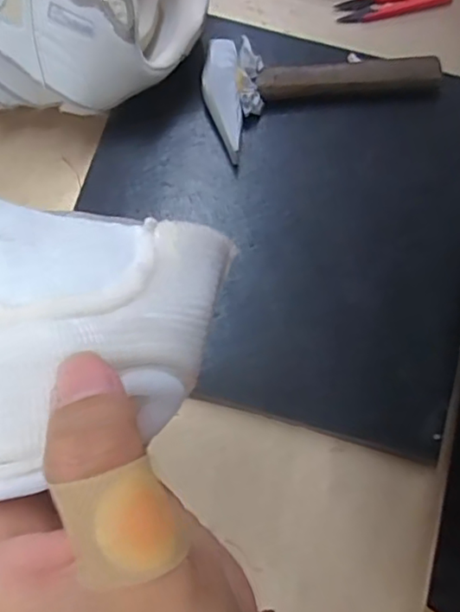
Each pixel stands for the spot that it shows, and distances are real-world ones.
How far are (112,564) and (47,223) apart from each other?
0.317 ft

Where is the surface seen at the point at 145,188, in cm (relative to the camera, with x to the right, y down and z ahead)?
(-6.6, -9.3, 46.6)

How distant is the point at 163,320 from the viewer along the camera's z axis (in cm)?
17.0

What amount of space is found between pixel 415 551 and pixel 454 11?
44.8 centimetres

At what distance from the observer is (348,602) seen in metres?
0.424

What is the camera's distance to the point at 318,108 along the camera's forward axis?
0.485 m

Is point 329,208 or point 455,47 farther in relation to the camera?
point 455,47

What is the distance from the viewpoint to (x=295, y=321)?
1.446ft

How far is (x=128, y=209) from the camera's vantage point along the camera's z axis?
0.461 m

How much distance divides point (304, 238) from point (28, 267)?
0.325m

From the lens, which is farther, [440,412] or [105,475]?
[440,412]

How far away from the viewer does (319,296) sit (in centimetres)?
44.5

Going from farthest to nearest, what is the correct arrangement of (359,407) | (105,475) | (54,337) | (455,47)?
1. (455,47)
2. (359,407)
3. (54,337)
4. (105,475)

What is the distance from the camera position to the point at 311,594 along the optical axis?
0.422 meters

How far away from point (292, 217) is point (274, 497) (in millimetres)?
210

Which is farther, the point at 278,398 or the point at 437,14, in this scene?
the point at 437,14

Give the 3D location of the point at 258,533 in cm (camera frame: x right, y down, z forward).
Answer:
(2.0, 16.2, 43.1)

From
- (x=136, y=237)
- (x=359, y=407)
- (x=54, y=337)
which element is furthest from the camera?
(x=359, y=407)

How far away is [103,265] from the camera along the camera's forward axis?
16.9cm

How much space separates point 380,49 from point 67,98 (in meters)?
0.279

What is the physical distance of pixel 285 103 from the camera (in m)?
0.476

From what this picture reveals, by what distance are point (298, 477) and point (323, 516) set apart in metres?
0.032

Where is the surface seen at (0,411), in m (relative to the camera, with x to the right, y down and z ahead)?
(-0.053, 0.024, 0.136)
